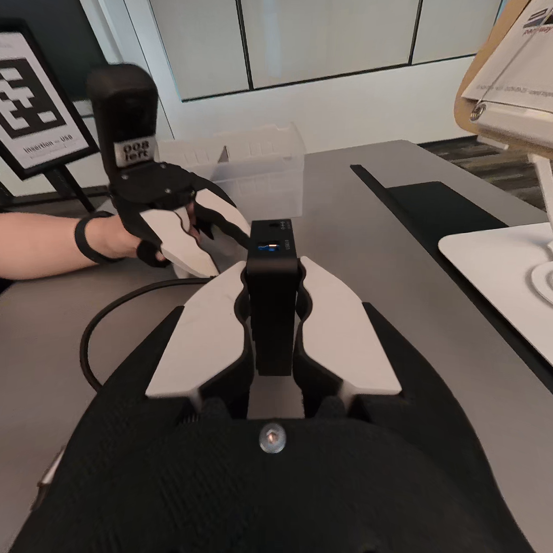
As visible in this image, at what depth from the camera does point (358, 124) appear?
2490mm

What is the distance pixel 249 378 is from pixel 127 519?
0.04 m

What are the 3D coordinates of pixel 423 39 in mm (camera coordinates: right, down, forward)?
(1349, -2175, 2133)

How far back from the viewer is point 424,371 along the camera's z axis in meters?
0.07

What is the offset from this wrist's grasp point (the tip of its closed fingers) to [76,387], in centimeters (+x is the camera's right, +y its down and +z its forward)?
(-17.8, 10.7, 6.3)

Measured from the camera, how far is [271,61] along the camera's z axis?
2.16 m

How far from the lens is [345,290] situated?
10.1 centimetres

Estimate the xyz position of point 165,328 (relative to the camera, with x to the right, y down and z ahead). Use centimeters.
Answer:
(-4.0, 1.9, 8.3)

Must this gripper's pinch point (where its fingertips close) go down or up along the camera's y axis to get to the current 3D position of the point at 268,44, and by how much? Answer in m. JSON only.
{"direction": "up", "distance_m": 2.085}

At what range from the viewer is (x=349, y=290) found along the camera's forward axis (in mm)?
102

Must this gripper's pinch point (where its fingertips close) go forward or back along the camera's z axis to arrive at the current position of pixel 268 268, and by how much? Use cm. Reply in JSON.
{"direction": "back", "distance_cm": 3.7}

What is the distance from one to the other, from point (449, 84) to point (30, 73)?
3236 mm

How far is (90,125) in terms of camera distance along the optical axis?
2141 millimetres

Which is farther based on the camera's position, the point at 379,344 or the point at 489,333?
the point at 489,333

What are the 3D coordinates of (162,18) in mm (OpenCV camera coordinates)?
(-959, -2177, 1954)

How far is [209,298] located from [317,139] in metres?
2.94

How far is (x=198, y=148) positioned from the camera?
0.48 meters

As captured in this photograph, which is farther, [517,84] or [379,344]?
[517,84]

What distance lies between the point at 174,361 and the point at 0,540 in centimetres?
20.2

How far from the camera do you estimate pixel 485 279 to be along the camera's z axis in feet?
0.78

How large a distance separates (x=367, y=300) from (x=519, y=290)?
13.9cm

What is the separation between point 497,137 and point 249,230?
0.22m

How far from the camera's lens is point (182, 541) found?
0.04m

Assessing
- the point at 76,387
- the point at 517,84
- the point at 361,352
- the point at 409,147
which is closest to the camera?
the point at 361,352

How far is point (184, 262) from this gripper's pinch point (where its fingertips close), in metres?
0.09

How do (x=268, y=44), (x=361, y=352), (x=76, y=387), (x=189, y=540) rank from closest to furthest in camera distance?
(x=189, y=540) → (x=361, y=352) → (x=76, y=387) → (x=268, y=44)

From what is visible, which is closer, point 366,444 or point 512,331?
point 366,444
